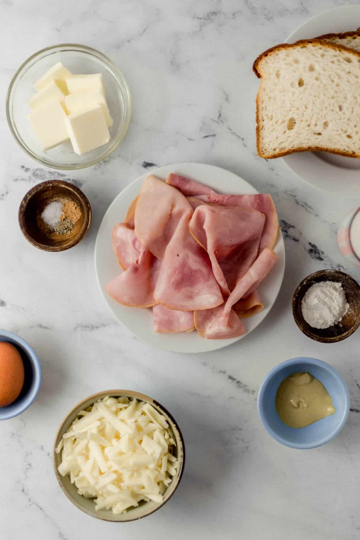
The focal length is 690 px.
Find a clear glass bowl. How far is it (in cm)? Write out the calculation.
Pixel: (76, 66)
Edge pixels: (22, 148), (109, 60)
Size in pixels = √((109 - 22)² + (148 - 60)²) = 124 px
Physical size ≈ 11.7 cm
Depth = focal length · physical size / size in pixels = 690 · 11.7 / 124 = 65.1 cm
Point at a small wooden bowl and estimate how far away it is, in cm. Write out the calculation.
Pixel: (39, 206)
Edge pixels: (39, 249), (66, 182)
Size in pixels = √((66 - 39)² + (249 - 182)²) = 72 px
Physical size ≈ 6.7 cm
Depth = focal length · physical size / size in pixels = 690 · 6.7 / 72 = 64.2 cm
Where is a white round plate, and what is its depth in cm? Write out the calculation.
Pixel: (145, 315)
Edge pixels: (176, 164), (179, 351)
Size in pixels = √((179 - 176)² + (351 - 164)²) = 187 px
Physical size ≈ 17.1 cm
Depth = focal length · physical size / size in pixels = 690 · 17.1 / 187 = 63.1 cm
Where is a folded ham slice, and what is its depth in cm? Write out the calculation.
Pixel: (186, 274)
Edge pixels: (180, 221), (192, 310)
Size in pixels = √((192 - 180)² + (310 - 221)²) = 90 px
Physical size ≈ 8.1 cm
Depth = focal length · physical size / size in pixels = 690 · 8.1 / 90 = 62.1 cm
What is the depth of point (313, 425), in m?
0.627
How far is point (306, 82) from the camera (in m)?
0.605
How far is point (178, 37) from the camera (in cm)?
65.2
